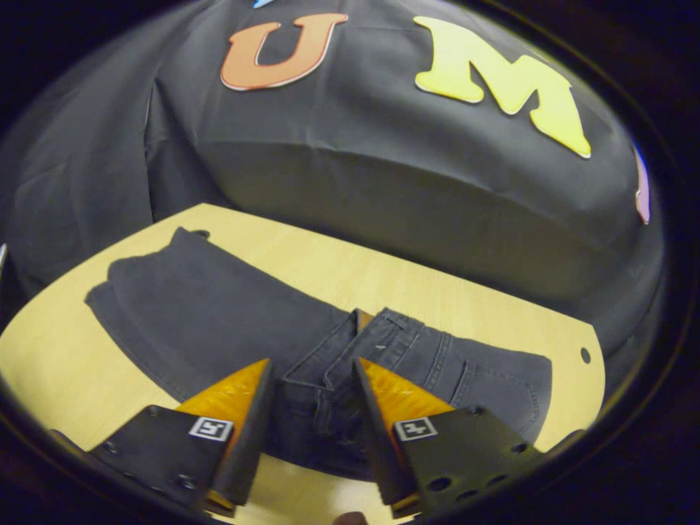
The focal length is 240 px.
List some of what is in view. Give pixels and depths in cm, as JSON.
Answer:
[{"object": "pale wood table", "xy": [415, 284], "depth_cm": 38.7}]

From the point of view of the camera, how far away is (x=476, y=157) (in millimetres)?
299

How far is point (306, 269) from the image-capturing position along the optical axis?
1.184ft

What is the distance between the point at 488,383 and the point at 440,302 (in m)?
0.178

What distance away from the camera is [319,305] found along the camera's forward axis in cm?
27.9

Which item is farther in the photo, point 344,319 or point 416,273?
point 416,273

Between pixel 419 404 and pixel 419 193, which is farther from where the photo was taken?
pixel 419 193

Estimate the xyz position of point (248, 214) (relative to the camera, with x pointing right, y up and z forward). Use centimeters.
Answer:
(-22.0, 12.3, 47.1)

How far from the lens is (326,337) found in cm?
23.2

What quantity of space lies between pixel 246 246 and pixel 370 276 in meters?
0.222

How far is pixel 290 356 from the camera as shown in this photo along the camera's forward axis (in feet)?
0.666

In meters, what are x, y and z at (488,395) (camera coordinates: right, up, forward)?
(0.160, -0.158, 0.182)

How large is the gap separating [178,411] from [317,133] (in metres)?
0.416

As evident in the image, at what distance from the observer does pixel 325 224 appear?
43.0 centimetres

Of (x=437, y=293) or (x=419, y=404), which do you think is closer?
(x=419, y=404)

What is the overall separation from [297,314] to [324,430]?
15.3 centimetres

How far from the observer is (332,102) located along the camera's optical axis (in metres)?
0.298

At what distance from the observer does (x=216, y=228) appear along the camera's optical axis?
0.406 metres
